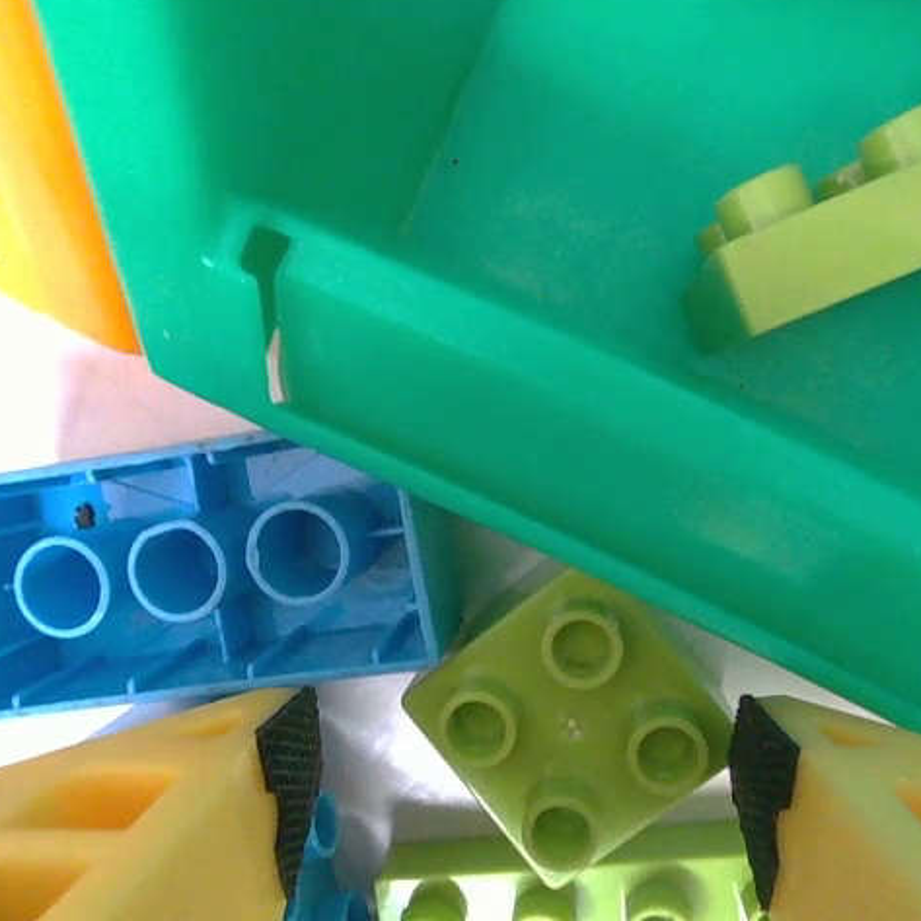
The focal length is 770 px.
Q1. Give me the side offset to the light blue rectangular plastic brick at pixel x=242, y=561, measured from the fingertips. I need it in cm. Leave out the unit. Positive means left.
A1. 3.7

Q2. Give me the side offset to the lime green brick at pixel x=575, y=717, measured from the fingertips. I need it in cm. Leave out the unit. Use signs: + is left.
A2. -0.6

Q3. How far above or below the gripper's pointing line does the light blue rectangular plastic brick at pixel x=242, y=561 sit in the in-hand camera? I need it in cm. Leave out the unit. Use signs: + is up.
A3. 1.5

Q4. Along the gripper's forward direction, how far do the fingertips have left to the light blue rectangular plastic brick at pixel x=242, y=561? I need it in cm. Leave out the unit.
A4. 1.3

